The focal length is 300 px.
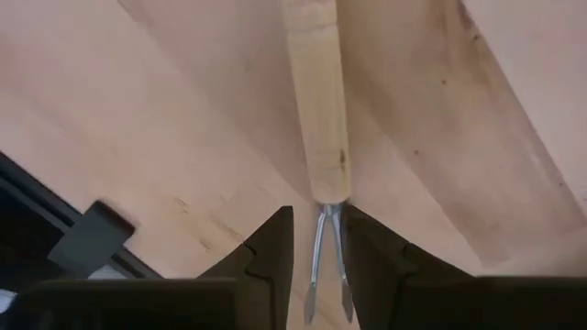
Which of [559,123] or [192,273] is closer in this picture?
[559,123]

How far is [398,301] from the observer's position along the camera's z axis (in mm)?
61

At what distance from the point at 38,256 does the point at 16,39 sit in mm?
126

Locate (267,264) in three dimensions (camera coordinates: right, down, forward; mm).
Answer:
(-5, 21, 63)

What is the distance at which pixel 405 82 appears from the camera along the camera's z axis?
112 millimetres

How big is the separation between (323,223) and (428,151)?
58 millimetres

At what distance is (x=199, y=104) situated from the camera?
126mm

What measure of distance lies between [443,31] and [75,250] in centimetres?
20.6

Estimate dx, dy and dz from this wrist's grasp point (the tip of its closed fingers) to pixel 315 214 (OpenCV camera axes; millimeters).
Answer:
(2, 4, 36)

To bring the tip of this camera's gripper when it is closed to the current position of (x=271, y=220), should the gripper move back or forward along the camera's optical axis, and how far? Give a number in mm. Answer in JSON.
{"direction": "back", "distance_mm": 19}

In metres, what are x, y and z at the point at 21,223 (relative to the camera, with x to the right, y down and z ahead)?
(-0.153, 0.032, 0.167)

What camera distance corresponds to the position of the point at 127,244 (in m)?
0.169

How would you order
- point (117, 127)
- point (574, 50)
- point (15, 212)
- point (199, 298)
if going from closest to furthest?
point (199, 298)
point (574, 50)
point (117, 127)
point (15, 212)

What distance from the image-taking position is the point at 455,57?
4.18 inches

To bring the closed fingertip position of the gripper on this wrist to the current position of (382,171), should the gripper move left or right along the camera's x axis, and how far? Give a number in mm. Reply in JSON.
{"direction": "right", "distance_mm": 29}

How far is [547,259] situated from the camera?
0.142 metres

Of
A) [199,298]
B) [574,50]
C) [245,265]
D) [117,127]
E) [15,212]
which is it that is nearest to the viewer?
[199,298]

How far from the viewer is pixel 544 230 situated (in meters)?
0.135

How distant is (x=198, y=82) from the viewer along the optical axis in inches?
4.76

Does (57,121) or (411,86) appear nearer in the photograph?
(411,86)

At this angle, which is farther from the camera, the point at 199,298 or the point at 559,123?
the point at 559,123

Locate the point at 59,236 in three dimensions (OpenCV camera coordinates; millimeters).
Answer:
(-132, 39, 168)

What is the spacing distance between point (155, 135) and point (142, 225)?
2.25 inches

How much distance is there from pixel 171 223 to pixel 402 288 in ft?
0.430

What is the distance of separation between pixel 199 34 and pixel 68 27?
54 millimetres

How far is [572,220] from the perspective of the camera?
13.1 centimetres

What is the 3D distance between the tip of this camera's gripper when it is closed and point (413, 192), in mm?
51
